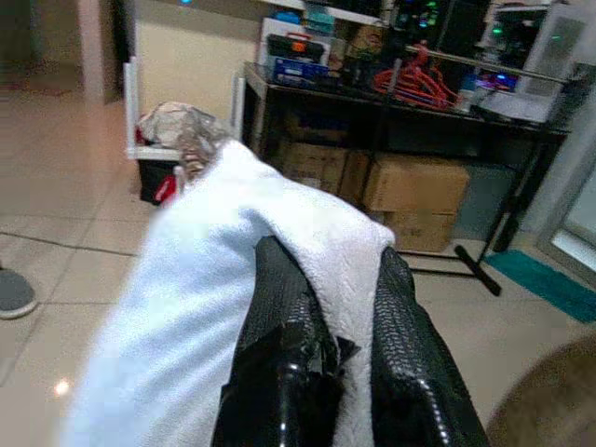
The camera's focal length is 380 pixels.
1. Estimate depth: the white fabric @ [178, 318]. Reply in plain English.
The camera sees the white fabric @ [178, 318] at a depth of 117 millimetres.
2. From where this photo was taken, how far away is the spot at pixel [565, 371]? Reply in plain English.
The spot at pixel [565, 371] appears at a camera distance of 477 millimetres.
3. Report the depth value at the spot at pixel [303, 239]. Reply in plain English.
Looking through the camera, the spot at pixel [303, 239] is about 70 millimetres away.
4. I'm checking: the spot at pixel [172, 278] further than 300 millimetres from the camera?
no
